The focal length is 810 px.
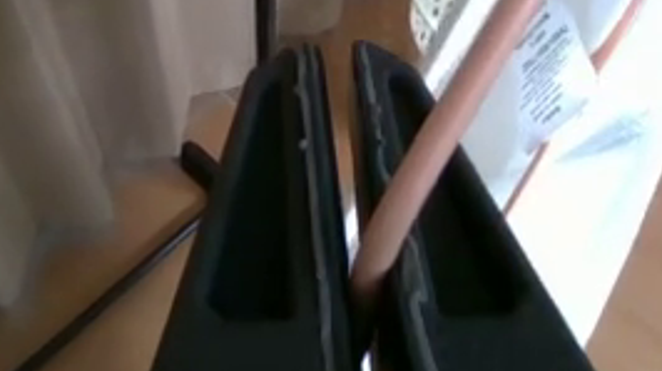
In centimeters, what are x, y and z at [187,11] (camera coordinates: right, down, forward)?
(-20.6, -25.3, 114.6)

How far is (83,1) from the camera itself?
0.950 m

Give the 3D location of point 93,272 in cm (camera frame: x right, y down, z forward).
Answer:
(-37.6, 13.7, 127.8)

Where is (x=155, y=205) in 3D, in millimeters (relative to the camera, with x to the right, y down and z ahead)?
(-292, 32, 1343)

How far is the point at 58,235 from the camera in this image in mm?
1275

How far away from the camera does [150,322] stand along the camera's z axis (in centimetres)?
124.7

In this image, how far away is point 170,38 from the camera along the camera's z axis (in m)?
1.109

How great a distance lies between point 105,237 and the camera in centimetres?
130.8

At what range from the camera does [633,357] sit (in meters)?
1.257

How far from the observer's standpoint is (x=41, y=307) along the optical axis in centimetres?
124.4

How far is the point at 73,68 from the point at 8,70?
11.5 centimetres

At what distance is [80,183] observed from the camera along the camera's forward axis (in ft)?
3.830

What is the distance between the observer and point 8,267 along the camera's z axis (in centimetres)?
118.0
